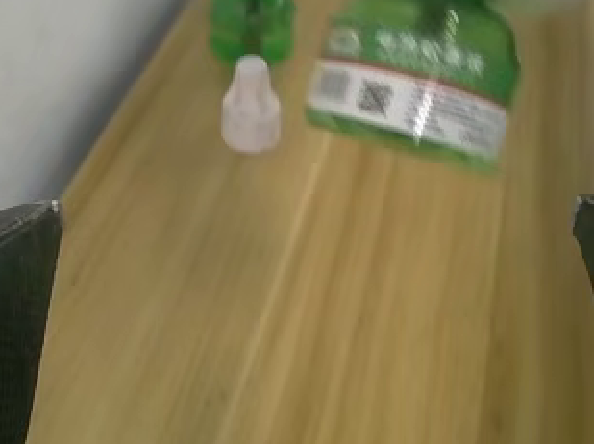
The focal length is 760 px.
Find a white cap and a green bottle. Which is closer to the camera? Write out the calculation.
White cap: at (248, 106), depth ≈ 29.7 cm
Green bottle: at (420, 66), depth ≈ 13.7 cm
Depths: 13.7 < 29.7
Closer: green bottle
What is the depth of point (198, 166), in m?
0.306
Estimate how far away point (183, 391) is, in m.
0.241
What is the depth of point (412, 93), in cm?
13.6
